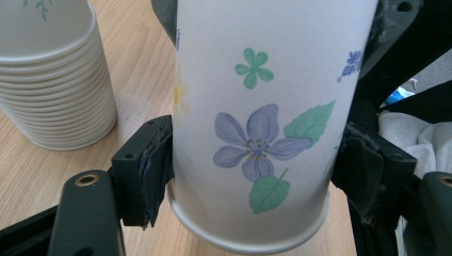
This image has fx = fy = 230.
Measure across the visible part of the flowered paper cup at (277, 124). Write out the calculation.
Real span ≈ 5.4 cm
Edge pixels: (175, 120), (342, 128)
Span in pixels = √((342 − 175)² + (128 − 120)²) = 167 px
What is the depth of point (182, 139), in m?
0.079
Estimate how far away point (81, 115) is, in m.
0.163
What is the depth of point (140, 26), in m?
0.287
